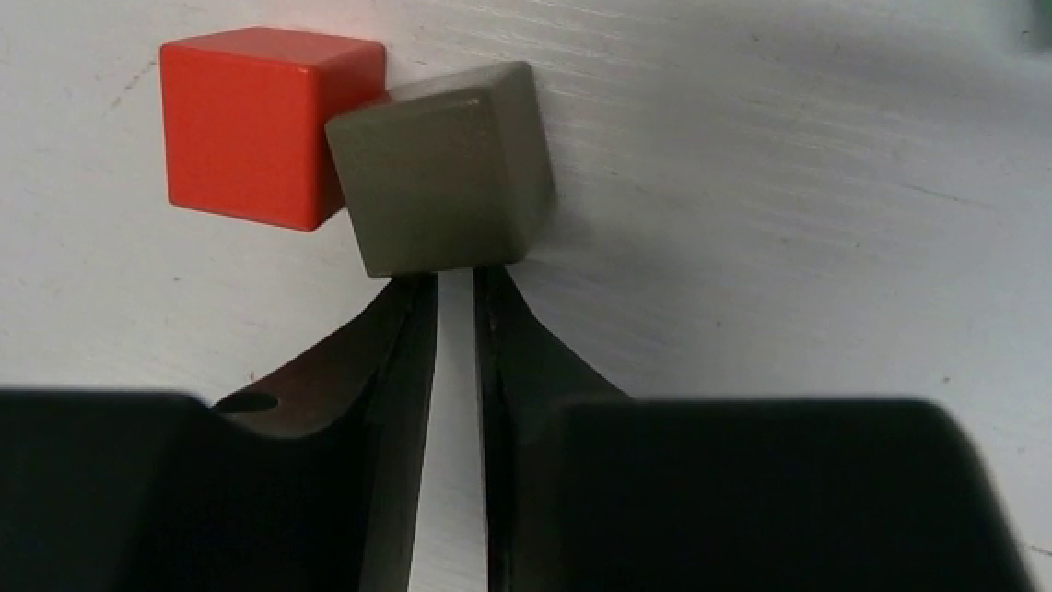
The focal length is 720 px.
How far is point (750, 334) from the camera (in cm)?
13.9
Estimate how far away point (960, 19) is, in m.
0.113
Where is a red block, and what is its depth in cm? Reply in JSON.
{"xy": [251, 94], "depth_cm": 11.9}
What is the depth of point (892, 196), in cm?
12.4
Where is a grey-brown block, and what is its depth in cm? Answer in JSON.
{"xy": [443, 165], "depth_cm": 11.3}
